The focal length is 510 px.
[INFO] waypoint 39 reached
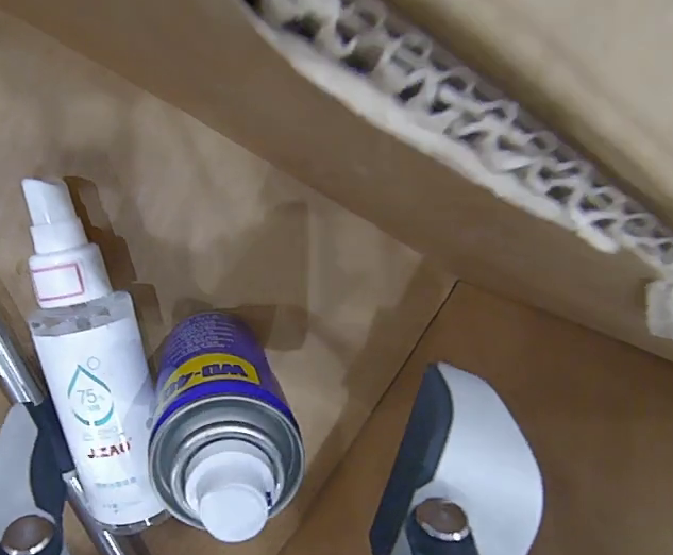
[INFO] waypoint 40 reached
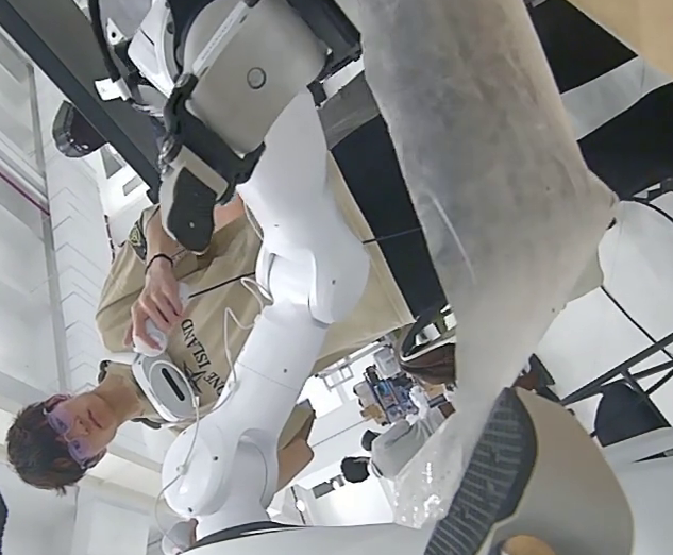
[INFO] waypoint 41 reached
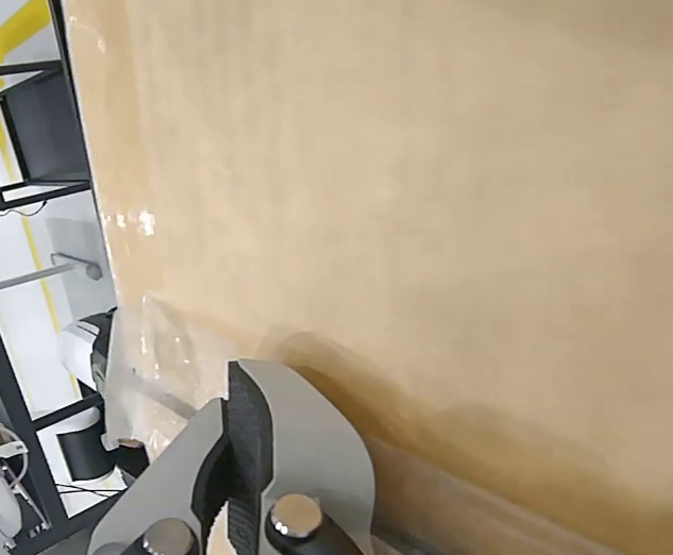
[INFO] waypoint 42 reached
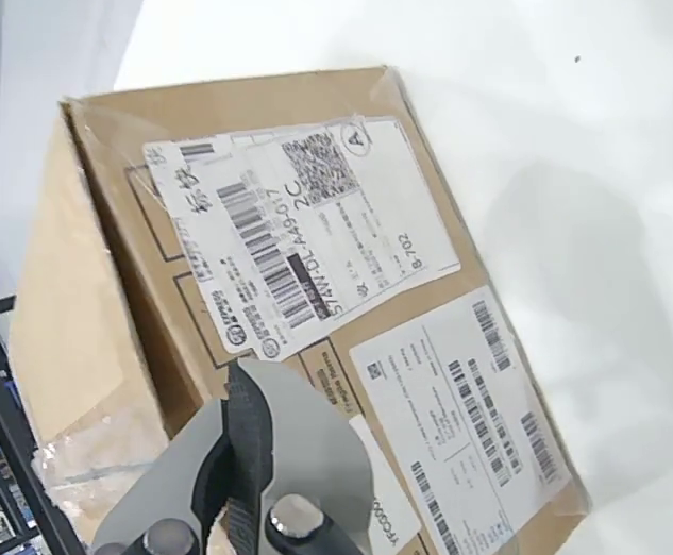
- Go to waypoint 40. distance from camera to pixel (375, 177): 36.6 inches.
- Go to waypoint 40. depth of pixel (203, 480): 20.2 inches.
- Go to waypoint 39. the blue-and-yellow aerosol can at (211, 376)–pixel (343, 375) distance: 4.0 inches.
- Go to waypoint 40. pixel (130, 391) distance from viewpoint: 34.3 inches.
